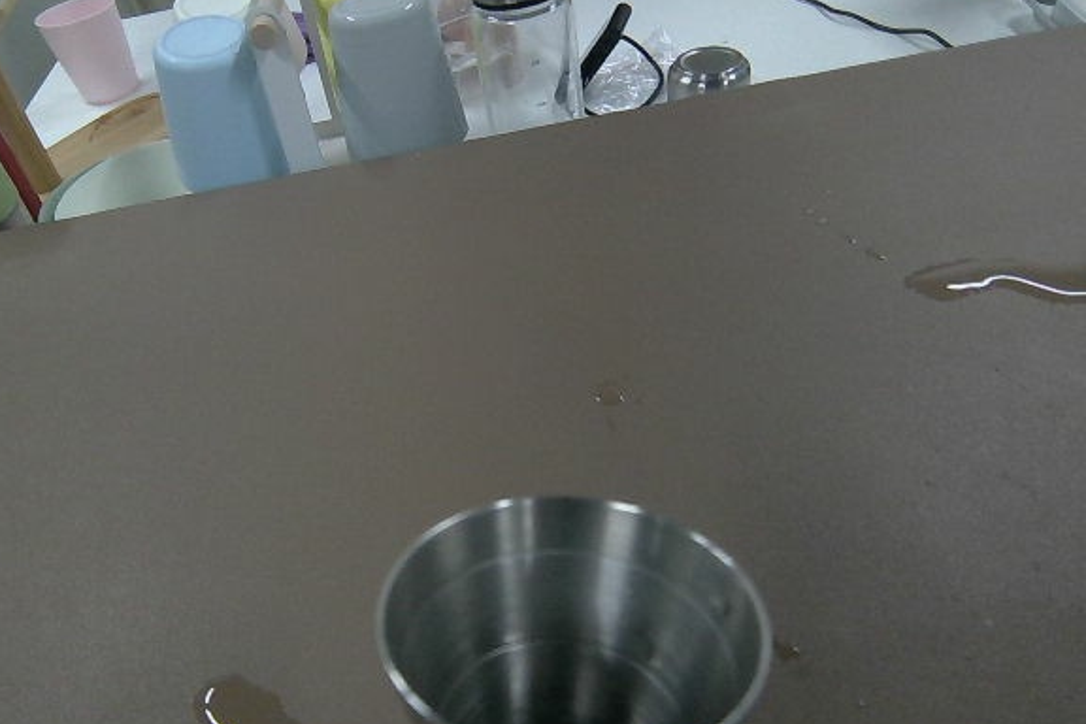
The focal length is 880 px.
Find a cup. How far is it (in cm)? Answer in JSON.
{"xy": [572, 645], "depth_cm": 21.6}
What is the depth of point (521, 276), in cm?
37.4
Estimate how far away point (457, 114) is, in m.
0.514
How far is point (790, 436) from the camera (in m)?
0.288
